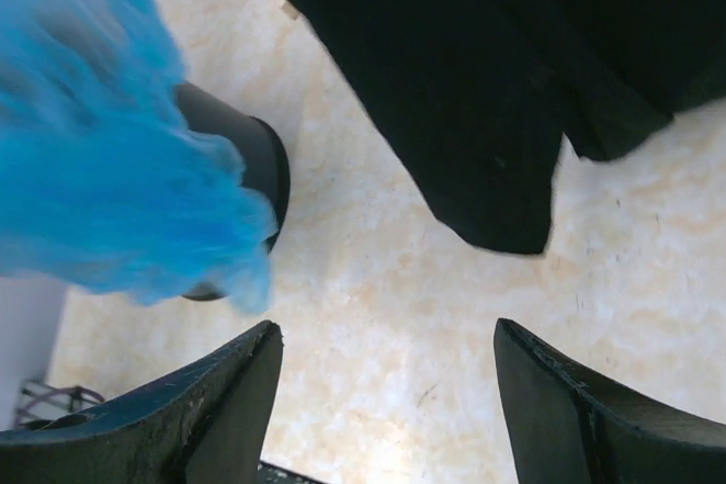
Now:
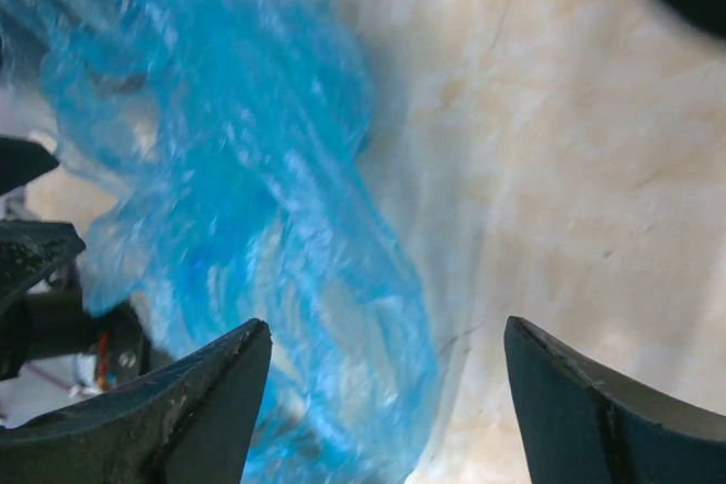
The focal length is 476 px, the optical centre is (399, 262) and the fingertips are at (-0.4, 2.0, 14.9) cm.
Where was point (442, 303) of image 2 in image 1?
[417, 372]
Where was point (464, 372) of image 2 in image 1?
[433, 411]
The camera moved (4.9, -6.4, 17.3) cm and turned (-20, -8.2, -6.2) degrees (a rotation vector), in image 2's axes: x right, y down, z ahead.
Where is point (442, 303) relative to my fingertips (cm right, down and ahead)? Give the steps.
In image 1: (417, 372)
Lens distortion: small
With the camera's turn undone = (417, 372) rotated by (20, 8.2, 6.2) degrees = (483, 209)
Disparity in y = 209 - 303 = -94 px
Pixels from centre = 209 - 262 = -53 px
Depth = (focal length · move down - pixels from centre · move ahead) / disparity = (476 · (-6.4) - (-53) · 17.3) / (-94) = (-3046.4 - (-916.9)) / (-94) = -2129.5 / (-94) = 22.7 cm
Right of the camera = (x - centre x) · depth / focal length = (442 - 399) · 22.7 / 476 = 2.1 cm
Down from the camera = (y - centre y) · depth / focal length = (303 - 262) · 22.7 / 476 = 2.0 cm
From the fingertips = (right, down, depth) - fingertips = (2.1, 2.0, 22.7) - (-0.4, 2.0, 14.9) = (2.5, 0.0, 7.8) cm
Between the fingers? no
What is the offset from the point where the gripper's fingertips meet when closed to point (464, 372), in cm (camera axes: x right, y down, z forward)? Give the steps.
In image 1: (433, 411)
Lens distortion: small
With the camera's turn undone = (433, 411) rotated by (20, 8.2, 6.2) degrees = (493, 248)
Disparity in y = 248 - 372 = -124 px
Pixels from centre = 248 - 262 = -14 px
Depth = (focal length · move down - pixels from centre · move ahead) / disparity = (476 · (-6.4) - (-14) · 17.3) / (-124) = (-3046.4 - (-242.2)) / (-124) = -2804.2 / (-124) = 22.6 cm
Right of the camera = (x - centre x) · depth / focal length = (464 - 399) · 22.6 / 476 = 3.1 cm
Down from the camera = (y - centre y) · depth / focal length = (372 - 262) · 22.6 / 476 = 5.2 cm
From the fingertips = (right, down, depth) - fingertips = (3.1, 5.2, 22.6) - (-0.4, 2.0, 14.9) = (3.5, 3.2, 7.7) cm
Between the fingers? no
